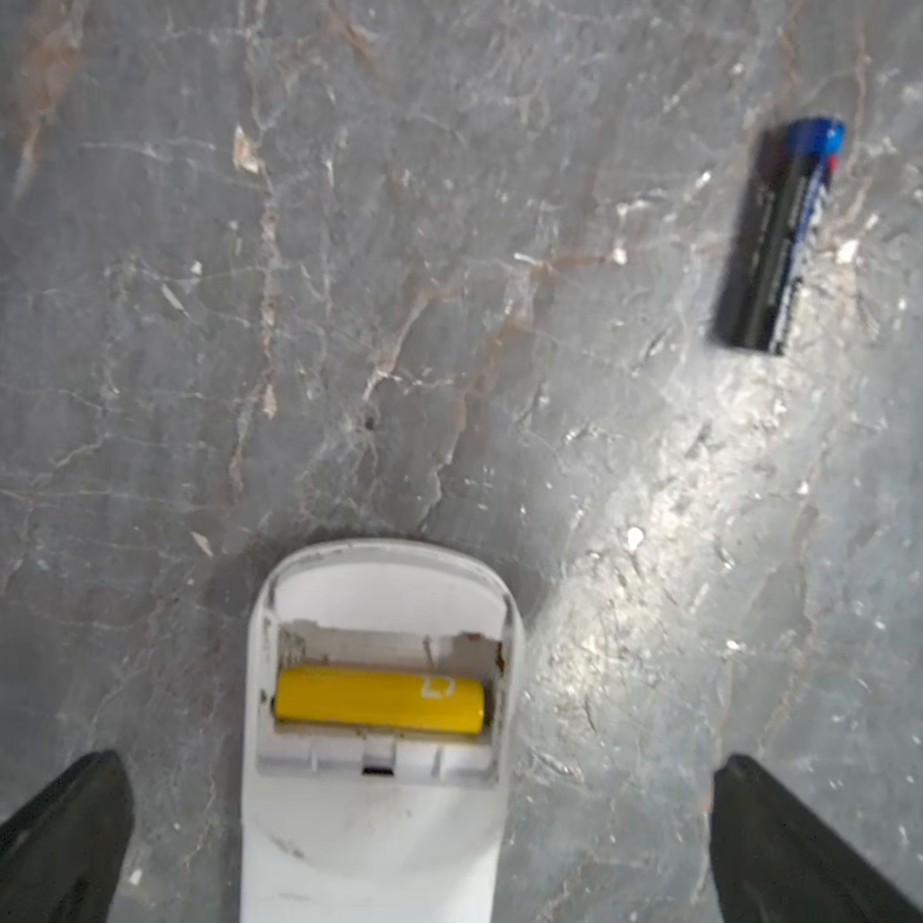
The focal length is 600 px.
The gap from the gripper tips to the white remote control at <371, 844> is around 40 mm.
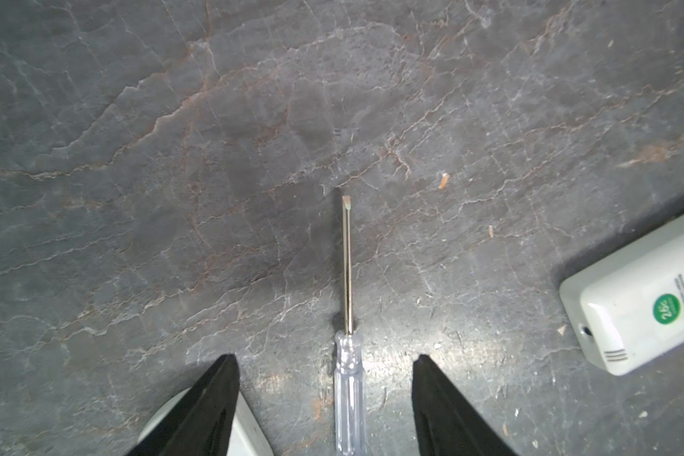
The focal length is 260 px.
The gap from the gripper tips to the remote at <629, 296> is around 173 mm.
